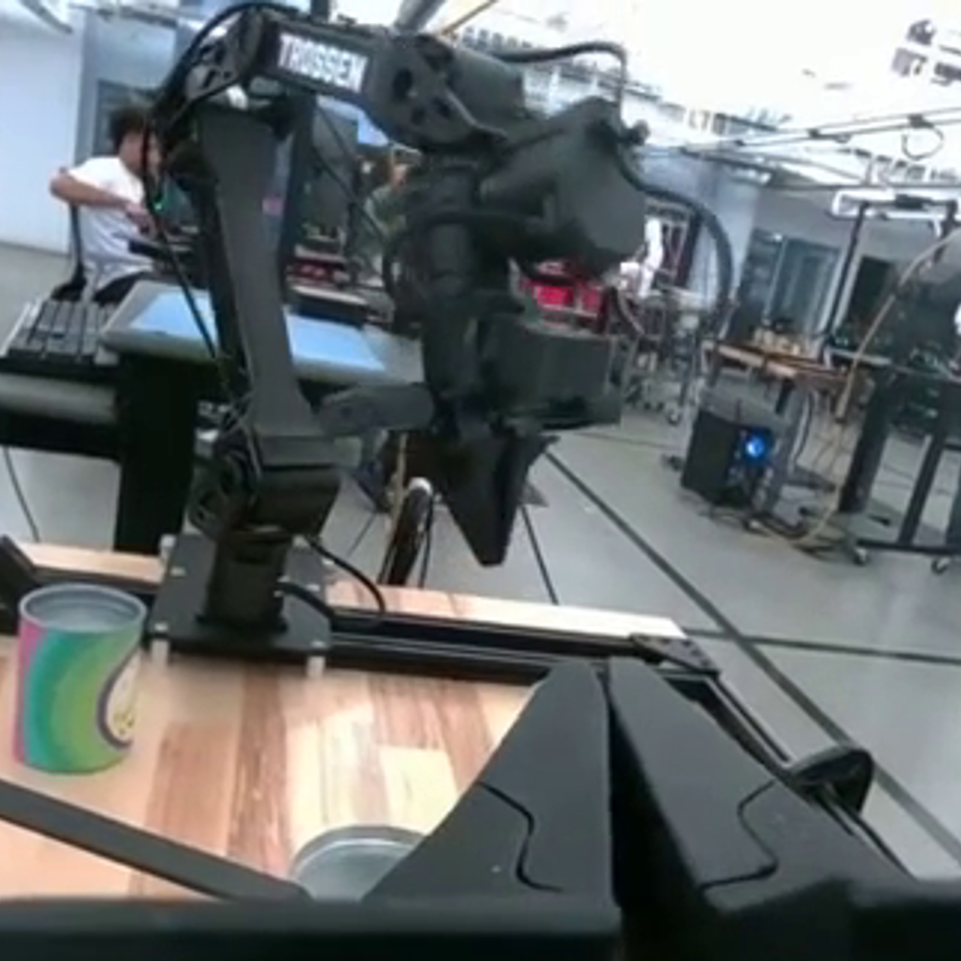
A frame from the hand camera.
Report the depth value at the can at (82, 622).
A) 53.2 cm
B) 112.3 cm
A)
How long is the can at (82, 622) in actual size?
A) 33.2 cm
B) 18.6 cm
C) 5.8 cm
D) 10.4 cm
D)
